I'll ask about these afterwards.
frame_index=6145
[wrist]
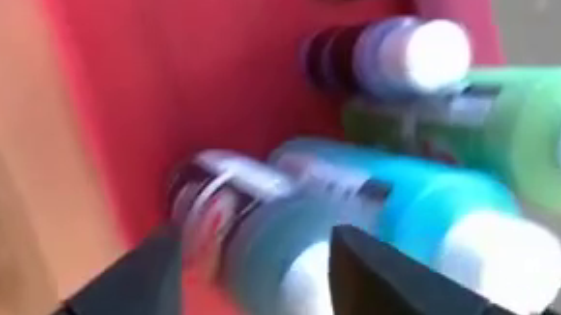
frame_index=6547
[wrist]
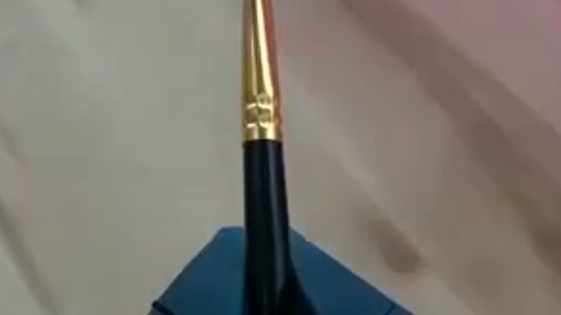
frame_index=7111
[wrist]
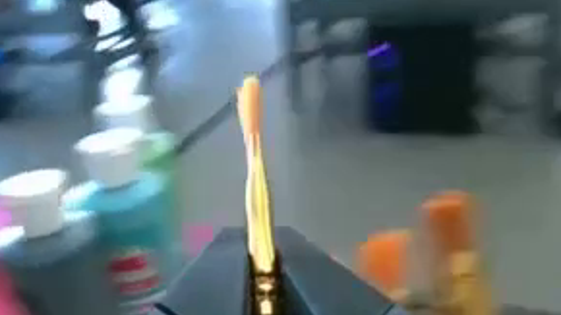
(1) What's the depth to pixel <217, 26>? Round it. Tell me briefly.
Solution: About 196in from the camera.
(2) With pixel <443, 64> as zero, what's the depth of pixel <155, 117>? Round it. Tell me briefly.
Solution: Close to 27in.
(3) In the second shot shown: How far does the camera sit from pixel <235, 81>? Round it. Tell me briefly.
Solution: 7in or so.
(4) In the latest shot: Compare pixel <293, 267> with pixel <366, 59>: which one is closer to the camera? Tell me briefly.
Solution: The closer one is pixel <293, 267>.
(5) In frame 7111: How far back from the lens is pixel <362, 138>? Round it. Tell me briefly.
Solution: That's 112in.
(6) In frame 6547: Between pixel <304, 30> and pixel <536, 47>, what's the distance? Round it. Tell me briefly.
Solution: ~3in
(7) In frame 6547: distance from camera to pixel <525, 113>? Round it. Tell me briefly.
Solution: Looks like 7in.
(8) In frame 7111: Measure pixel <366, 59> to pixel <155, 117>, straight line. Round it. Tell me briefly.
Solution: I get 48in.
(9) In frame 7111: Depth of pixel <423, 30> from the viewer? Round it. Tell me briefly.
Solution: About 102in.
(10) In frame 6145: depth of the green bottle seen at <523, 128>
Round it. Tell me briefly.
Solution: It's about 9in away.
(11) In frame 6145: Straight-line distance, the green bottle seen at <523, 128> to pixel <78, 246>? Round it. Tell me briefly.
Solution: That's roughly 8in.
